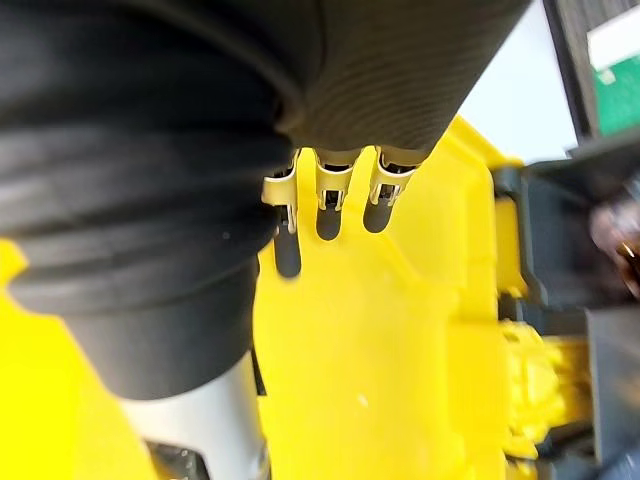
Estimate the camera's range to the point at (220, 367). Close to 0.067 meters.
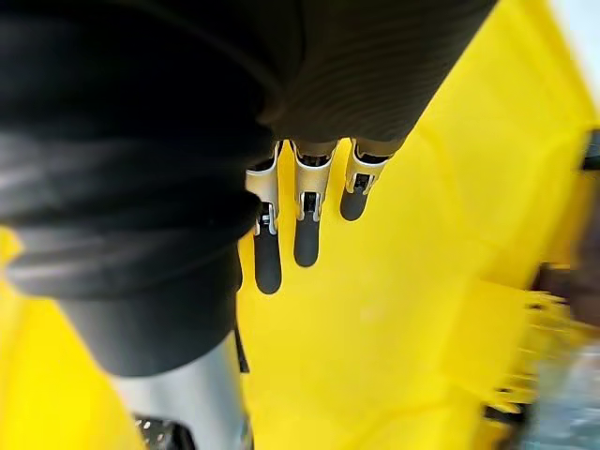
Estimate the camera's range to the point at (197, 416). Close to 0.070 meters.
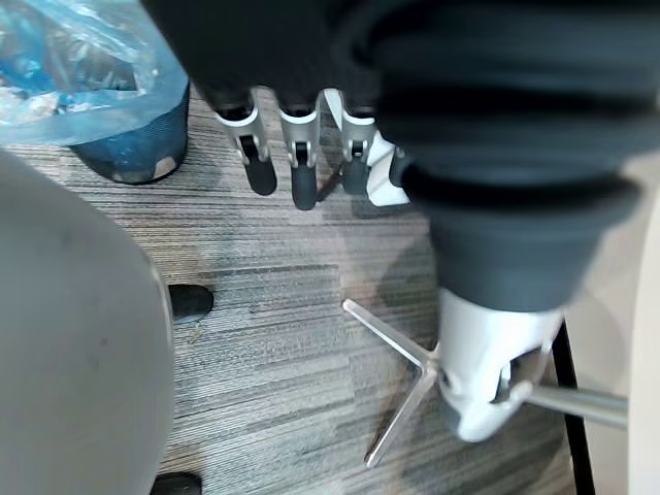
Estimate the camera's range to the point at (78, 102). Close to 0.295 meters.
